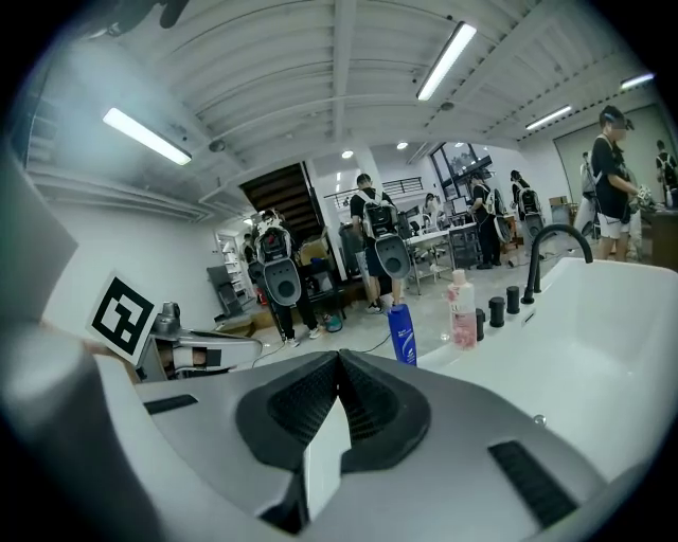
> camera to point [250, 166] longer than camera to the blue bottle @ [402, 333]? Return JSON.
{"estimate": true}
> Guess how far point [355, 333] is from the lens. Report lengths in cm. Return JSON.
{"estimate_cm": 164}
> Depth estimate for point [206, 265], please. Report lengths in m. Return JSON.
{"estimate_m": 2.64}
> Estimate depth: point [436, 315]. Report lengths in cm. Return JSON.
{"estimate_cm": 144}
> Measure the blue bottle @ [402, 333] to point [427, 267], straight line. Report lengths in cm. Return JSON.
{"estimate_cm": 252}
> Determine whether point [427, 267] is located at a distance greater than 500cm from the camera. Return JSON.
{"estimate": false}
